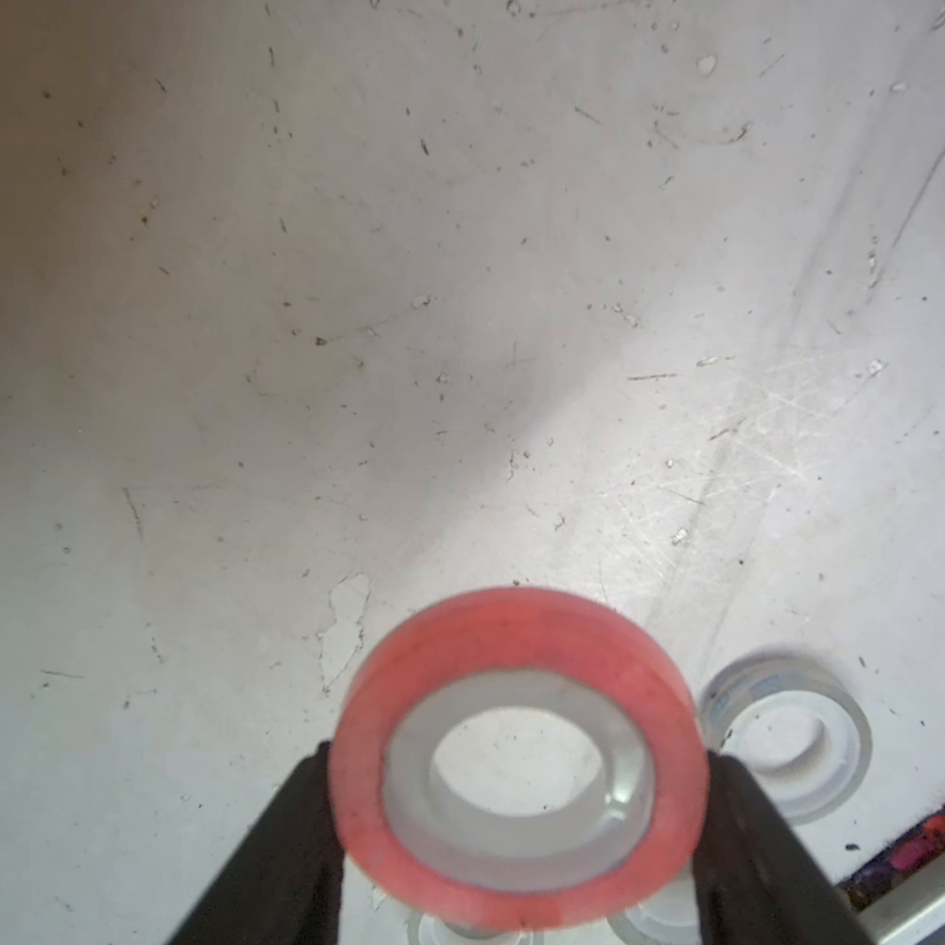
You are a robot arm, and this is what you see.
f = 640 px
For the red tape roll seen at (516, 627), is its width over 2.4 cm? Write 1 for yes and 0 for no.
1
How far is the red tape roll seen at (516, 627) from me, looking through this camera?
0.079 m
